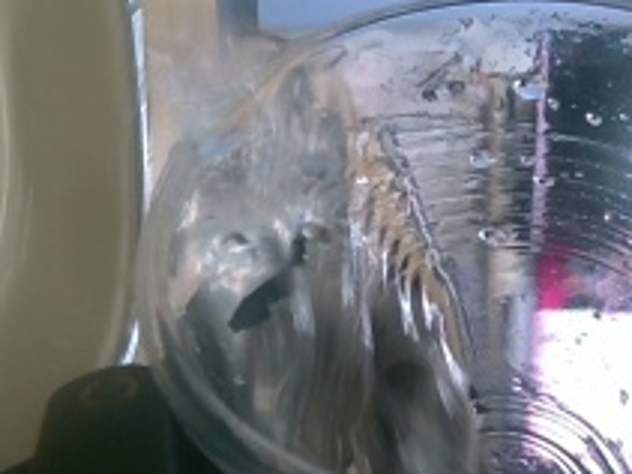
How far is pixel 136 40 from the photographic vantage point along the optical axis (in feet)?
0.495

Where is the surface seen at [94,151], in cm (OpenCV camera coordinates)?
(-4.8, -1.9, 15.5)

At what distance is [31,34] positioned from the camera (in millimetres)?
149

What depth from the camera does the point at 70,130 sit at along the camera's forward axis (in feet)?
0.507

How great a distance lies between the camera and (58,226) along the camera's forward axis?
15.8cm

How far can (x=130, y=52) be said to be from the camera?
15.1 centimetres

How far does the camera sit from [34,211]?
0.158 meters

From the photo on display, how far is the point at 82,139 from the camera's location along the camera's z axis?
15.5 centimetres

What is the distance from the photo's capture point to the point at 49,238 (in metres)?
0.159

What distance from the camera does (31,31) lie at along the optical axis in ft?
0.489

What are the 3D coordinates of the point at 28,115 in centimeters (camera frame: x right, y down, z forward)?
(-6.1, -2.7, 15.4)
